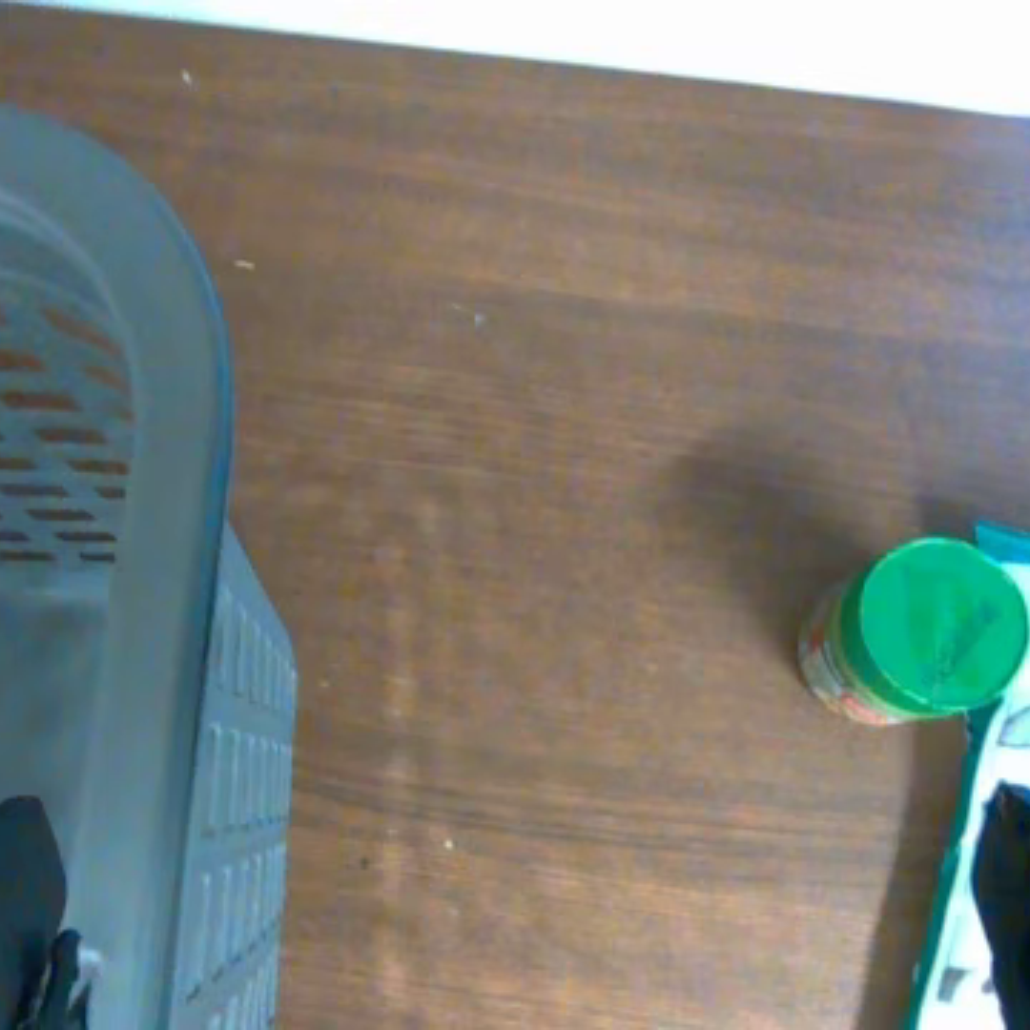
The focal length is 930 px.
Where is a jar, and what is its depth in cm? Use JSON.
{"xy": [916, 628], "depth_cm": 35.5}
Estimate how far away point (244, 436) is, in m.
0.46
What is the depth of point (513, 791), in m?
0.41
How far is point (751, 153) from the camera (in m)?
0.52
